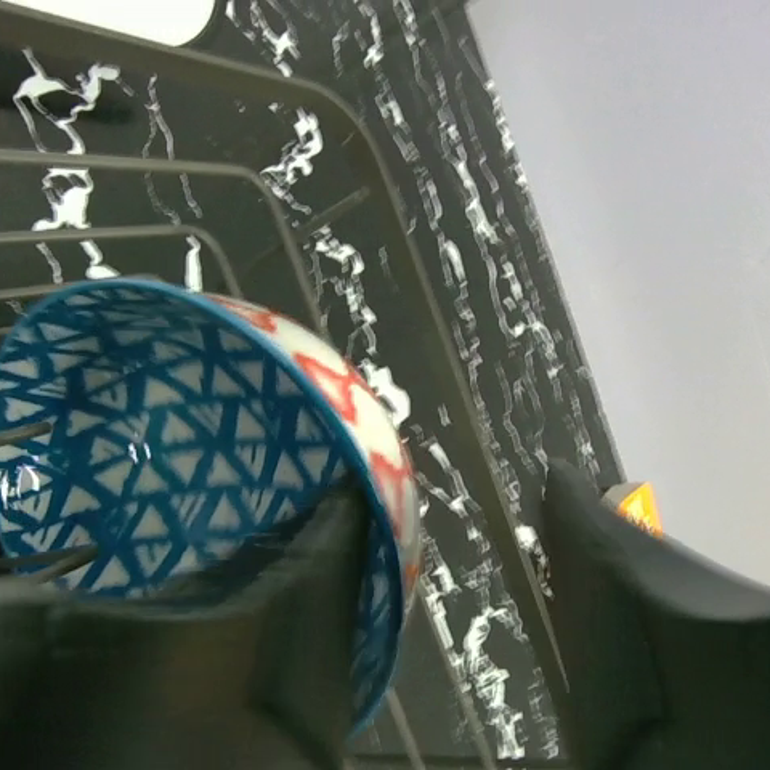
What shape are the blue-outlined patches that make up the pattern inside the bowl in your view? They are mostly triangles.
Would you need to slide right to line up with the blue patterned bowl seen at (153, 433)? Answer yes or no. no
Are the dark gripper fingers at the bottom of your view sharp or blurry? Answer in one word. Blurry
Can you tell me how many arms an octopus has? An octopus has eight arms.
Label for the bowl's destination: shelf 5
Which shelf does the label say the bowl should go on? Shelf 5
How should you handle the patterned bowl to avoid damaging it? Grip the rim gently
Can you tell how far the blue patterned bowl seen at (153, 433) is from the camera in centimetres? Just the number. 16.4
